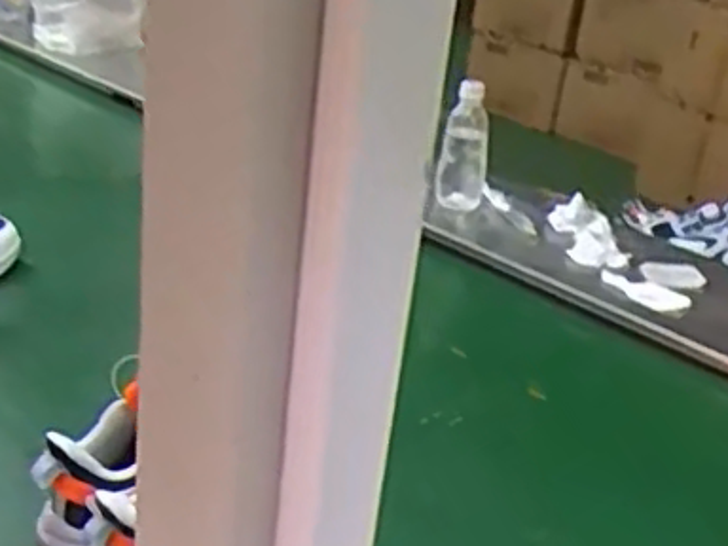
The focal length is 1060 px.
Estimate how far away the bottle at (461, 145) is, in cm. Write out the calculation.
Edges: (467, 79), (459, 212)
Physical size ≈ 17.0 cm
Apparent size = √((467 - 459)² + (212 - 79)²) = 133 px
Distance from the camera = focal length · physical size / apparent size = 1060 · 17.0 / 133 = 135.5 cm
